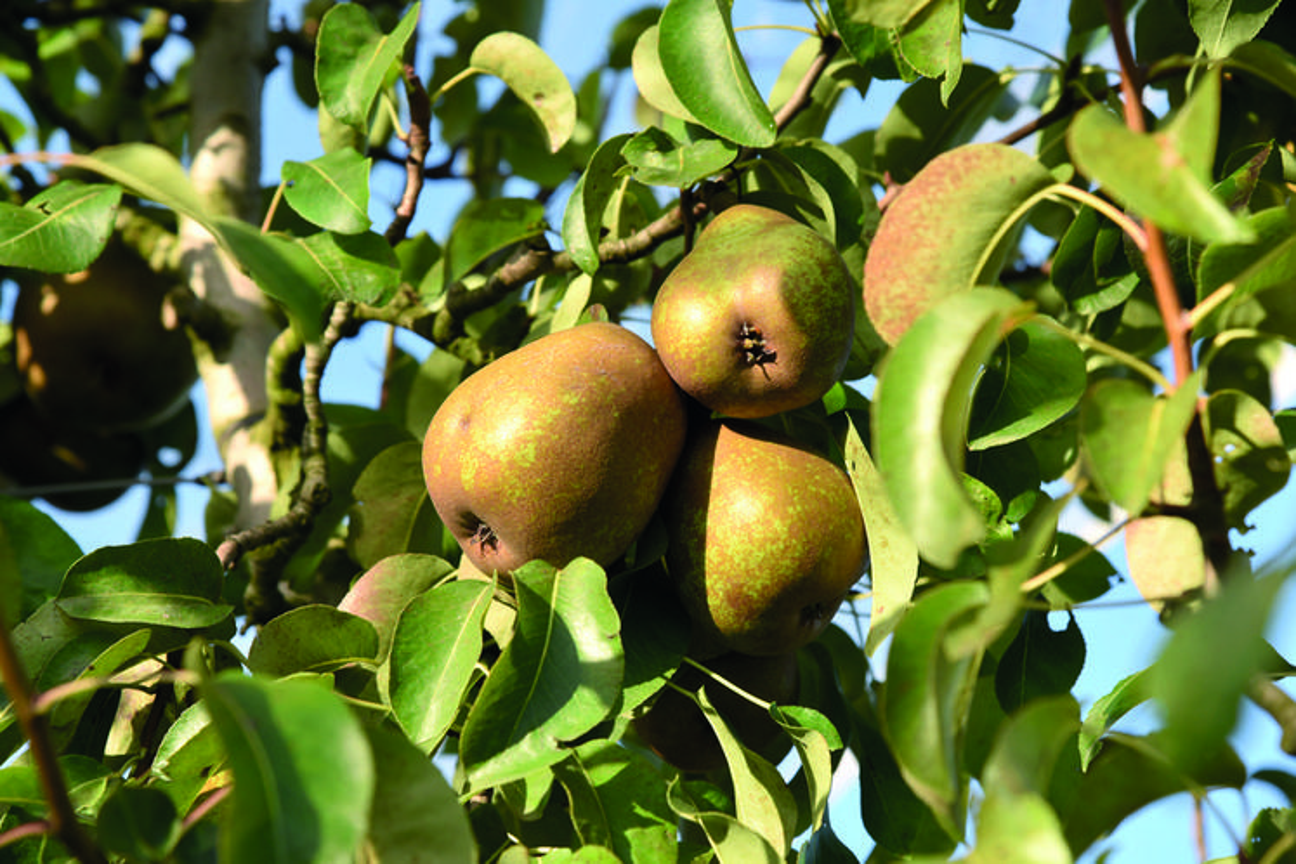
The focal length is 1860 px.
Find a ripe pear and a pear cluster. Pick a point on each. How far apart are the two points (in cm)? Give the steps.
Ripe pear: at (556, 448), depth ≈ 56.1 cm
Pear cluster: at (679, 455), depth ≈ 60.4 cm
Offset across the image ≈ 3.8 cm
Depth offset = 60.4 - 56.1 = 4.3 cm
Straight-line distance = √(offset across the image² + depth offset²) = √(3.8² + 4.3²) = 5.7 cm
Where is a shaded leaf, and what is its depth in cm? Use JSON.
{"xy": [545, 675], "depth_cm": 53.0}
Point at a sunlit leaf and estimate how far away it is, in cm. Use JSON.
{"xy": [936, 417], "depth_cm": 43.6}
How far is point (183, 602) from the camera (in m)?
0.591
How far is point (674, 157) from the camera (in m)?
0.621
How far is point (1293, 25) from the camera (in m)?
0.701
